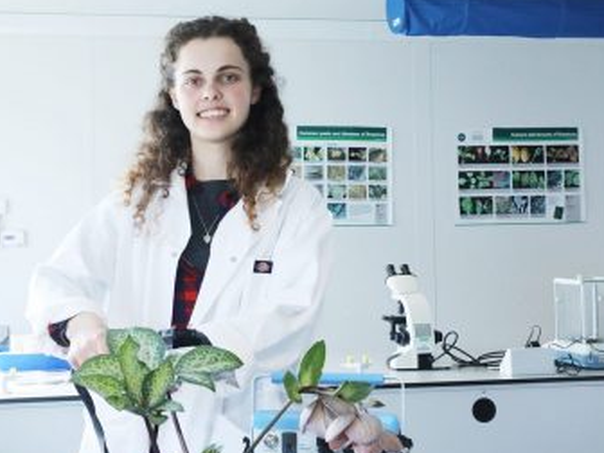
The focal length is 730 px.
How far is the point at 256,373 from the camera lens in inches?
54.0

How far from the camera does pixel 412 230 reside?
16.8 ft

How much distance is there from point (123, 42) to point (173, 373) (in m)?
4.33

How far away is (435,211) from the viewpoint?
5.17 m

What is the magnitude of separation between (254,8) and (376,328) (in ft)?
7.37

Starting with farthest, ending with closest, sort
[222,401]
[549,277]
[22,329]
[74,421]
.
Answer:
[549,277], [22,329], [74,421], [222,401]

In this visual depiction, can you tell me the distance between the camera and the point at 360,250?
5.05 m

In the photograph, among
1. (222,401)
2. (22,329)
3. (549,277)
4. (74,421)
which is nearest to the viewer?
(222,401)

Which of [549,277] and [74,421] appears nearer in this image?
[74,421]

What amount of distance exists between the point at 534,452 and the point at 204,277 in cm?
181

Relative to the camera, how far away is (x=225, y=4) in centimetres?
453

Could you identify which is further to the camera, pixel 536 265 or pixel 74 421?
pixel 536 265

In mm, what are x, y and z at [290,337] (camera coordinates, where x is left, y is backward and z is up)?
(24, -1415, -212)

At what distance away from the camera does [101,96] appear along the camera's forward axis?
15.3ft

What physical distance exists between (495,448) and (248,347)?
6.06 ft

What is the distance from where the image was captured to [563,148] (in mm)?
5347

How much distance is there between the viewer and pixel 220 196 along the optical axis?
5.38ft

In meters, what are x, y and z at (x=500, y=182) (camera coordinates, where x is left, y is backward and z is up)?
(-1.36, -5.27, 0.30)

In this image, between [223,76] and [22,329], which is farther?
[22,329]

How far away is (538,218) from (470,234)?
0.51m

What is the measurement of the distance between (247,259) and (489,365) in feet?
5.96

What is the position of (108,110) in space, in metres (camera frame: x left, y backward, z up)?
(1.26, -4.68, 0.76)

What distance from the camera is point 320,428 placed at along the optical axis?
0.79 metres
